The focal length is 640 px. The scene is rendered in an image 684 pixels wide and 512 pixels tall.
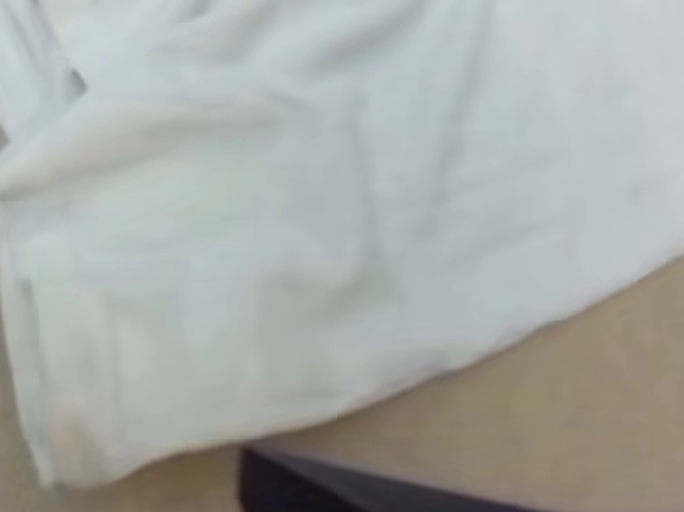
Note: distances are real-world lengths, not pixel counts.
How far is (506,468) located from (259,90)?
187 millimetres

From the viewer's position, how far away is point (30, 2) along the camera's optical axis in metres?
0.23

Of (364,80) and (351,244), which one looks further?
(364,80)

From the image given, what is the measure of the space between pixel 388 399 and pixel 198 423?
78 mm

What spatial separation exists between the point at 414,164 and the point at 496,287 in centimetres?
6.3

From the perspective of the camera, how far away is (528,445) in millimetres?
271

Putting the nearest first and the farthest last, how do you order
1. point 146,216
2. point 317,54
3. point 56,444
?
1. point 56,444
2. point 146,216
3. point 317,54

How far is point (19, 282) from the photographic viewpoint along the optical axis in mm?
199

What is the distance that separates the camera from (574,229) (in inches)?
11.93

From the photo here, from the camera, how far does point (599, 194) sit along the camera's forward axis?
315 mm

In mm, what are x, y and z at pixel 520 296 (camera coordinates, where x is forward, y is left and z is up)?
(282, -82, -17)

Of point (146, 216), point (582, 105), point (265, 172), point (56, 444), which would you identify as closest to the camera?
point (56, 444)

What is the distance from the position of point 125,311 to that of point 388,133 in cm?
13.4

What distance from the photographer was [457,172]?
0.923 ft

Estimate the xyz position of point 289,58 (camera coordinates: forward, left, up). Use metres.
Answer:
(0.261, 0.018, 0.082)

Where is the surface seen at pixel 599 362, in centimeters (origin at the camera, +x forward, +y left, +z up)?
(29.5, -12.9, -4.7)

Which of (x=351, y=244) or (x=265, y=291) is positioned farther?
(x=351, y=244)

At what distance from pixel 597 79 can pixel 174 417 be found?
28.5 cm

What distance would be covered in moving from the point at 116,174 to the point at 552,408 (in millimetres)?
212

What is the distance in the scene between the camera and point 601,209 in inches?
12.33

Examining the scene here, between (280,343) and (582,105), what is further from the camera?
(582,105)

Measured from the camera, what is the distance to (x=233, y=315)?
0.719ft

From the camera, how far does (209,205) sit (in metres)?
0.23
